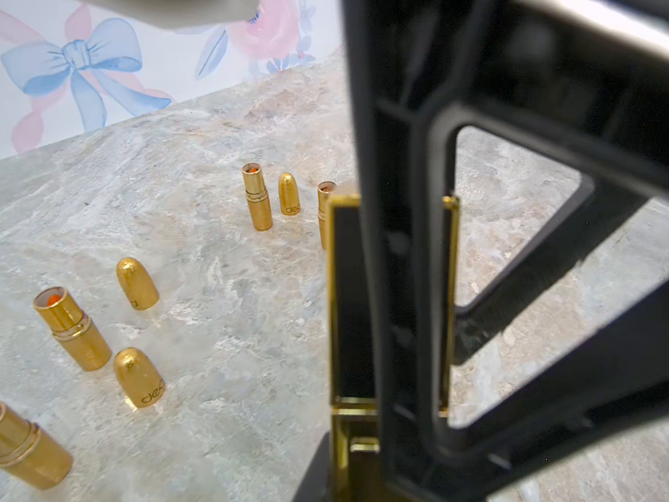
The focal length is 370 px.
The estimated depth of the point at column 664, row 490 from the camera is 19 cm.
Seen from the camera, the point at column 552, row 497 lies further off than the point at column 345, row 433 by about 12 cm.
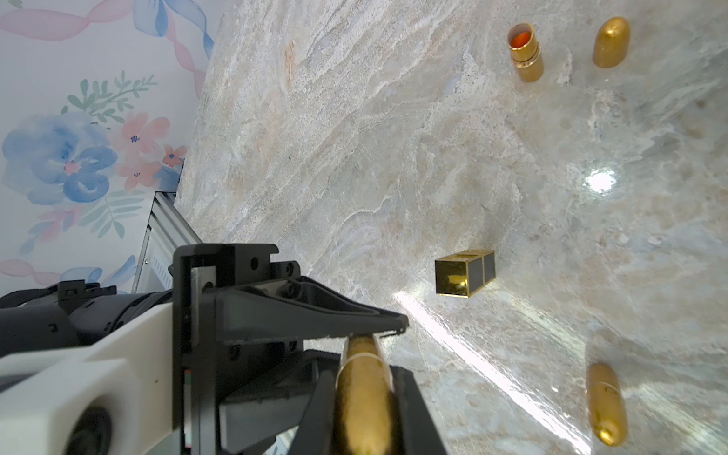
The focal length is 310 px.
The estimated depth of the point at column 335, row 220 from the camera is 36 cm.
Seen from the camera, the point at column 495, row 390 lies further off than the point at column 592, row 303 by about 4 cm.
